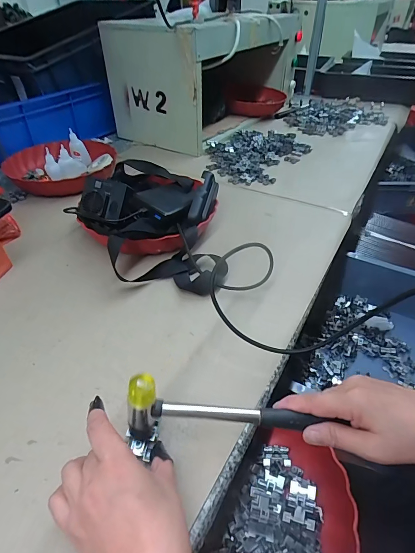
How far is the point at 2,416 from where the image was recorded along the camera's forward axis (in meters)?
0.35

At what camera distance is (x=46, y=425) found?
13.30 inches

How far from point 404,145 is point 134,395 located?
1.73 m

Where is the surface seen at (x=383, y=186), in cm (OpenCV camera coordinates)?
(57.6, -29.6, 108.0)

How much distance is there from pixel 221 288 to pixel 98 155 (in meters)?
0.57

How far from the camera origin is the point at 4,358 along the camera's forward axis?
40.4cm

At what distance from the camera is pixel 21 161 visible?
83.0 centimetres

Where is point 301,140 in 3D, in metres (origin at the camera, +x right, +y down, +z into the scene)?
(0.277, -0.402, 0.972)

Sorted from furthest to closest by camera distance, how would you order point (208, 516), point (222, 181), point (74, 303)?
point (222, 181), point (74, 303), point (208, 516)

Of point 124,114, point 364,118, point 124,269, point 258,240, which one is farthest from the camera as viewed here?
point 364,118

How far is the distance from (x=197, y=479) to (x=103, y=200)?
1.443ft

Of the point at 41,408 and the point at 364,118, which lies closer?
the point at 41,408

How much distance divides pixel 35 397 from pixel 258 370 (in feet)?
0.82

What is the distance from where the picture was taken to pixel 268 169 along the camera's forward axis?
2.653 ft

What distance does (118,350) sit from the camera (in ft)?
1.35

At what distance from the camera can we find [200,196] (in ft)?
1.87

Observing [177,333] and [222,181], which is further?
[222,181]

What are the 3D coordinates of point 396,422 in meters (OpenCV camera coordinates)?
(0.150, 0.116, 0.262)

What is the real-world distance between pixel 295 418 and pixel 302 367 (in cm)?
39.5

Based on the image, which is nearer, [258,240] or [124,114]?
[258,240]

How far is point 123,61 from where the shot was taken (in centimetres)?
86.9

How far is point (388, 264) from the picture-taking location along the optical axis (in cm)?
77.7

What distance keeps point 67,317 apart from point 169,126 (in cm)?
66.8
